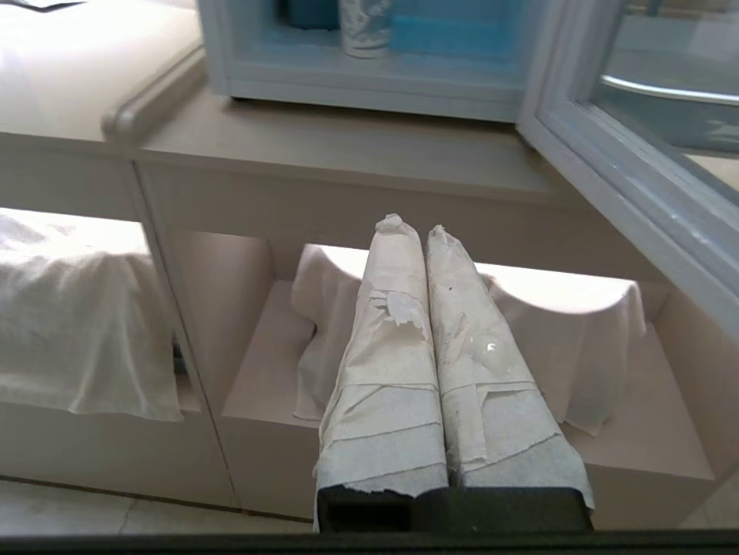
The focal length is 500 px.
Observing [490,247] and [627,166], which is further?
[490,247]

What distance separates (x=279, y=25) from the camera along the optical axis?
63.4 centimetres

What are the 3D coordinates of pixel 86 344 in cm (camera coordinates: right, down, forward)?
(-48.0, 11.3, 85.1)

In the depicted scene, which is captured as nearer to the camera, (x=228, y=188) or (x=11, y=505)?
(x=228, y=188)

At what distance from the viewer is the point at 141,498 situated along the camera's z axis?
1.134 meters

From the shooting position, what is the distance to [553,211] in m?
0.496

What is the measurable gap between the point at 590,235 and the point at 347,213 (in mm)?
253

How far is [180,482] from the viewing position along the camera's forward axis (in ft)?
3.415

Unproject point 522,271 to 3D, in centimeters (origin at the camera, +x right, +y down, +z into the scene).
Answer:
(23.1, -0.9, 75.1)

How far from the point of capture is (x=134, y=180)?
54.8cm

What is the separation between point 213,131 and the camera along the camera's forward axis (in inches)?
21.29

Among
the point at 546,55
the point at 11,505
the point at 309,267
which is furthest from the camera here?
the point at 11,505

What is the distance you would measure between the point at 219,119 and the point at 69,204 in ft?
0.667

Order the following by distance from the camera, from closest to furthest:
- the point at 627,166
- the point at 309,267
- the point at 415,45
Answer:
1. the point at 627,166
2. the point at 415,45
3. the point at 309,267

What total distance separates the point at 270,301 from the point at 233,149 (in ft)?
1.834

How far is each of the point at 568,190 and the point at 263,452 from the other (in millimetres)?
710

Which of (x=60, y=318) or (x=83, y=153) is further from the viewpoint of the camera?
(x=60, y=318)

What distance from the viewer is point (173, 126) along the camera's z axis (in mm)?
542

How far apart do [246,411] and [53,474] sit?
568mm

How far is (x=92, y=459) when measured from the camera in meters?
1.024

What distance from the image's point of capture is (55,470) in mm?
1080

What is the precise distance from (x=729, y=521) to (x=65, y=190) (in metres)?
1.495

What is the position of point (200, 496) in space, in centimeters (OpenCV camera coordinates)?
(-36.4, 47.1, 107.5)
